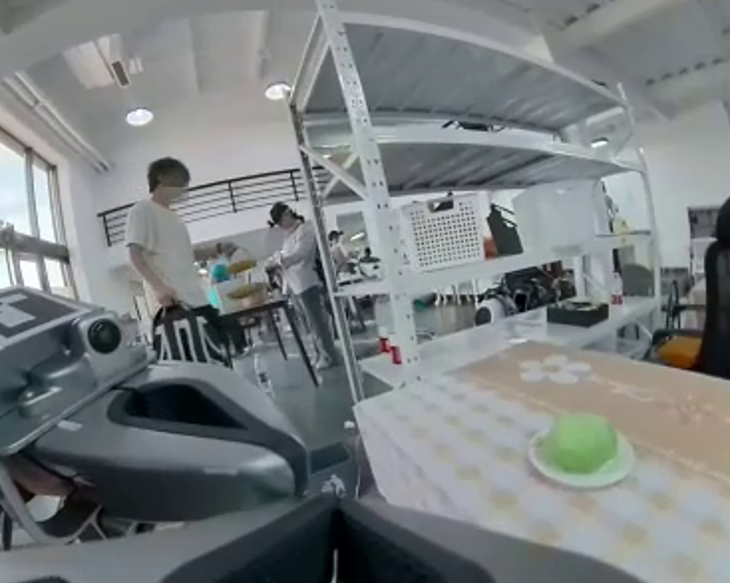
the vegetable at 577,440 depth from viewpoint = 0.32m
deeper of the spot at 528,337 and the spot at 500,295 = the spot at 500,295
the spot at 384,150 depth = 0.91m
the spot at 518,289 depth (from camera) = 2.40m
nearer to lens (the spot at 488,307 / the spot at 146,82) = the spot at 488,307
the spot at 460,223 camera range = 0.91m
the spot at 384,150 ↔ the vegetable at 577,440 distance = 0.89m
